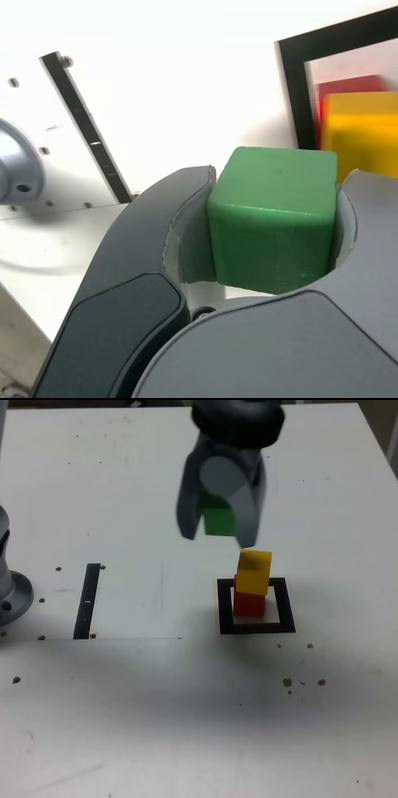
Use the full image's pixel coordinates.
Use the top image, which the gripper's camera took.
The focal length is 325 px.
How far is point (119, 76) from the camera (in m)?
0.261
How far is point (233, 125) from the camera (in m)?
0.261
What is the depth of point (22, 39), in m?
0.263
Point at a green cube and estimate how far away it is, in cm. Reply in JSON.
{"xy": [273, 220], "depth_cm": 9.6}
